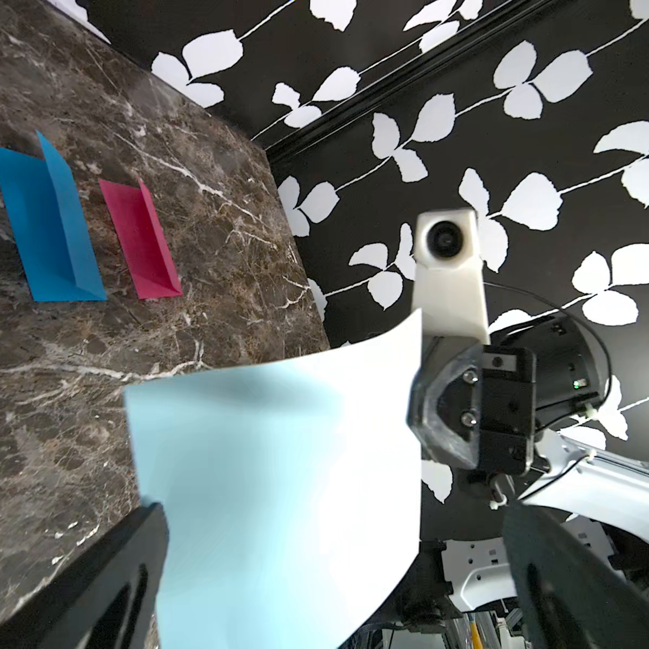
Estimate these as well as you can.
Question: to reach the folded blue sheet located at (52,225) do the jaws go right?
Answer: no

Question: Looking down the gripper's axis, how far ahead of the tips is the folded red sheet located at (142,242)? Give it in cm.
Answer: approx. 31.2 centimeters

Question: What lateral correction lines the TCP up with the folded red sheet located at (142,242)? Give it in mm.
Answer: 205 millimeters to the left

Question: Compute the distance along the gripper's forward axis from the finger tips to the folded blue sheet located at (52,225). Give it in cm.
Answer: approx. 23.6 centimeters

